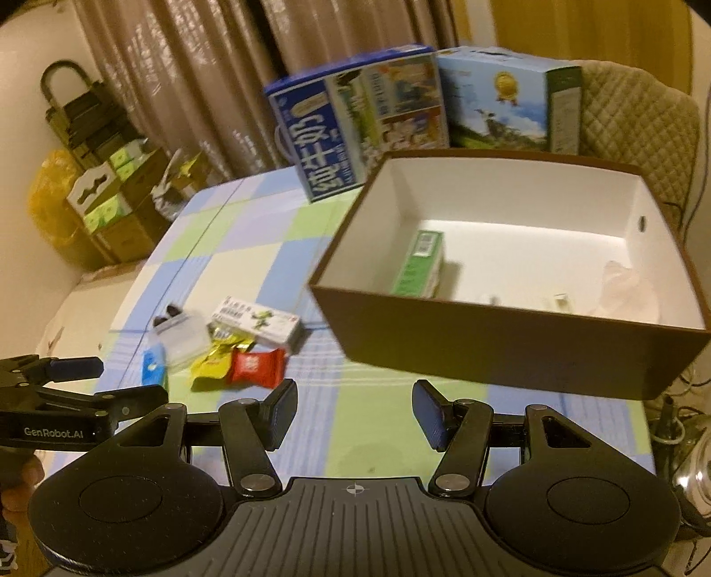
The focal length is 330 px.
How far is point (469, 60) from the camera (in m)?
0.403
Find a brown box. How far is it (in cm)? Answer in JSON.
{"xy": [532, 227], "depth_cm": 40.7}
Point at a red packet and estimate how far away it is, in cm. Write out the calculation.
Position in the image: (262, 369)
Edge pixels: (257, 384), (259, 352)
Apparent span = sqrt((259 - 257)^2 + (384 - 352)^2) = 32 px
True span: about 3.6 cm
Distance = focal length * true span / apparent span = 330 * 3.6 / 32 = 37.1 cm
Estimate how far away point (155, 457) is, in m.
0.057
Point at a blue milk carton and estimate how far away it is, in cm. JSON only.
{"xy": [344, 113], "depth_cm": 47.2}
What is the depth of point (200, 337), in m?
0.442
